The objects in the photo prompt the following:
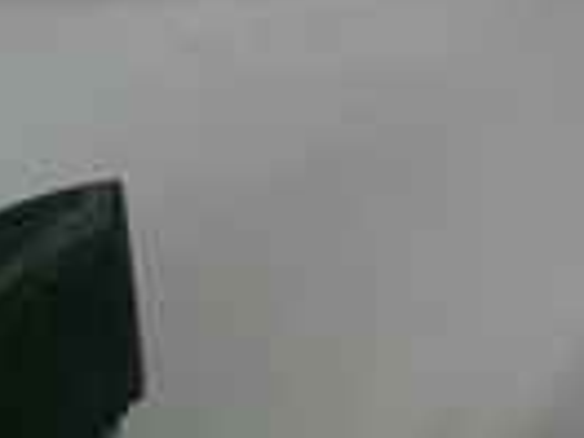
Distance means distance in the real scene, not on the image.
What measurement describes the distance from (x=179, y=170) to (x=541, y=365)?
7.3 centimetres

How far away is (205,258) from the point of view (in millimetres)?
169

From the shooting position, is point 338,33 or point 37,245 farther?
point 338,33

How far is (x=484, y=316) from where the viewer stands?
0.162m

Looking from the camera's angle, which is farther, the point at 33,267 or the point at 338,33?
the point at 338,33

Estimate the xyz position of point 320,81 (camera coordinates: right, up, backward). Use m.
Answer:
(0.006, 0.027, -0.190)

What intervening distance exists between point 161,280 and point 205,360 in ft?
0.054

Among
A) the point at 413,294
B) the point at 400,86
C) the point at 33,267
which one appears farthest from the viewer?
the point at 400,86

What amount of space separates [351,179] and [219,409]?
4.8 centimetres

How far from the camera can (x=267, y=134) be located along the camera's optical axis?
0.183 m

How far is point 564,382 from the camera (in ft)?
0.510

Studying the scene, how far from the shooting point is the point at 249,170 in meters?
0.179

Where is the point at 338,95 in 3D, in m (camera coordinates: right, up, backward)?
(0.010, 0.024, -0.188)

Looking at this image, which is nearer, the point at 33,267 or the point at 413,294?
the point at 33,267

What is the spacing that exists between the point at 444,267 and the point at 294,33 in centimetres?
6.0

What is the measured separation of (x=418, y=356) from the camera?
15.9 centimetres

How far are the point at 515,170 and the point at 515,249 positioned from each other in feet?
0.058

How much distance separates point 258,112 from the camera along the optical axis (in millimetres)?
186

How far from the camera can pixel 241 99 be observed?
188 millimetres

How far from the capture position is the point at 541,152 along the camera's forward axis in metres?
0.180

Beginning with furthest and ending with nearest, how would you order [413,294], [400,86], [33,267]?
[400,86] > [413,294] > [33,267]

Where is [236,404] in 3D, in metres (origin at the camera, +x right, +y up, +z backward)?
(-0.008, -0.029, -0.156)

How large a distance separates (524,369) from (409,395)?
20 millimetres
